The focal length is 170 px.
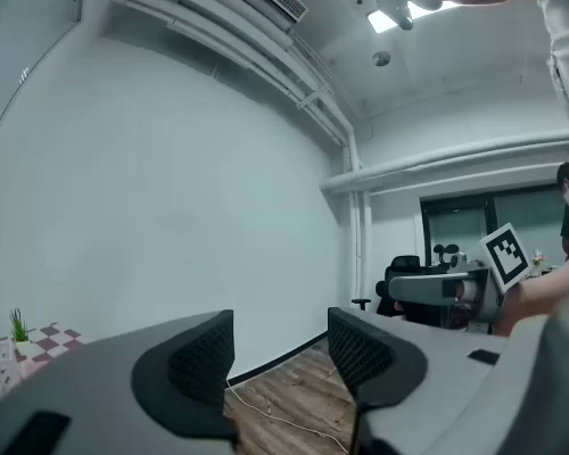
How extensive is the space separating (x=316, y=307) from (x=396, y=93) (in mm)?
3109

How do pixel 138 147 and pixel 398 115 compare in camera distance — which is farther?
pixel 398 115

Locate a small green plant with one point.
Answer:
[18, 324]

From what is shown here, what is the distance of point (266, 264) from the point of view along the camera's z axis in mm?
1462

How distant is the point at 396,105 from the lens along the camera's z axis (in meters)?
1.924

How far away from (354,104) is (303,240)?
83.96 inches

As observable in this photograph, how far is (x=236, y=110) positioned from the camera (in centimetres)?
136.4

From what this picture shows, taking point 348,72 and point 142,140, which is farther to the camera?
point 348,72

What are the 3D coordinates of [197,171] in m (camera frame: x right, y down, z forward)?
(-0.608, -0.395, 1.094)

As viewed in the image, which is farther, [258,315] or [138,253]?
[258,315]

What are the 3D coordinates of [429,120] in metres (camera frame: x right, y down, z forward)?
(1.911, -1.413, 1.642)

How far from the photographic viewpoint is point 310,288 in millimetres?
1862

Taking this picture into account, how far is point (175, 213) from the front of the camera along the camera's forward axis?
972 millimetres

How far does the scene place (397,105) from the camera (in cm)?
191.5

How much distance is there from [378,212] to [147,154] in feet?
8.151

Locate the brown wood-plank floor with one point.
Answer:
(295,438)

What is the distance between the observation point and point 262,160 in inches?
60.73

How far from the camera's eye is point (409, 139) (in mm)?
1832

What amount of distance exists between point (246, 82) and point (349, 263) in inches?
99.05
